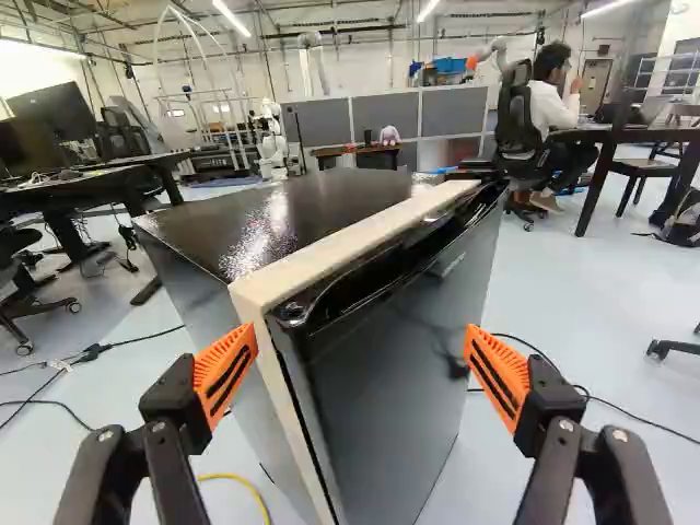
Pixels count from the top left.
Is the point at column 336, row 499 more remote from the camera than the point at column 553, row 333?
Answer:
No.
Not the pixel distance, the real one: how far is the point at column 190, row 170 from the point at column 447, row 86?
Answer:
~5.00 m.
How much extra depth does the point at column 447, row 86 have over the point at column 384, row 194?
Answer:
~2.70 m.
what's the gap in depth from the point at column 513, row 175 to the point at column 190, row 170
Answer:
~2.99 m.
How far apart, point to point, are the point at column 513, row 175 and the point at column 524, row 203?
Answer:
~0.40 m.
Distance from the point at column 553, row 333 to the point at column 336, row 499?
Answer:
~1.31 m.
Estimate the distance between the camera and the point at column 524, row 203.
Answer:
~2.51 m.
